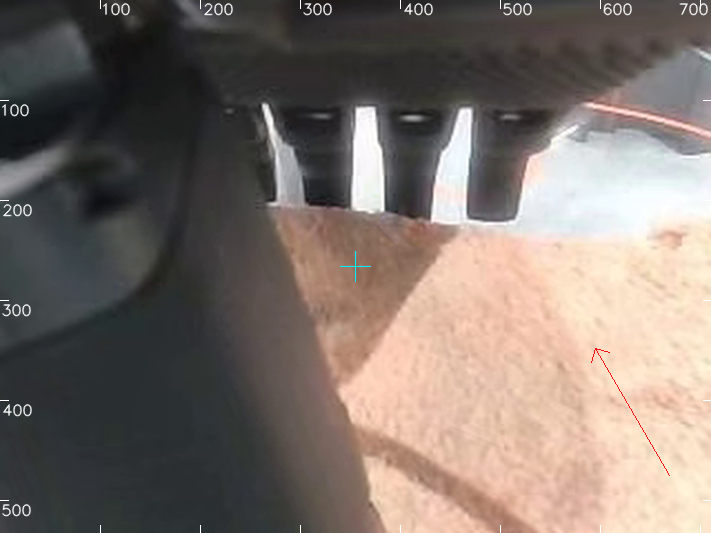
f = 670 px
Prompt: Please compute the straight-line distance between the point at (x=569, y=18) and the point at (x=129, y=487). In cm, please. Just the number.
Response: 5.5

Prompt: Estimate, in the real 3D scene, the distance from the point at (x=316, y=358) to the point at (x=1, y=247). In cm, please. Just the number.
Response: 4.0

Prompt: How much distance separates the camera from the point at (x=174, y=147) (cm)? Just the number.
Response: 5.5

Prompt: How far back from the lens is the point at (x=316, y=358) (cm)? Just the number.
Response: 8.0

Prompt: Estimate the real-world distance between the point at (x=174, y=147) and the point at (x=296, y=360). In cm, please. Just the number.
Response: 2.8

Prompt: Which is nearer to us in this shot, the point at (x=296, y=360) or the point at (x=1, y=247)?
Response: point at (x=1, y=247)

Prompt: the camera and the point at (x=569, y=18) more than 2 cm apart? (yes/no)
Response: Yes

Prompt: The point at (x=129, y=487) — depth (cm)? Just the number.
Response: 5.7

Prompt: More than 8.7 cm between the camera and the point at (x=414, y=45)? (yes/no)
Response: No

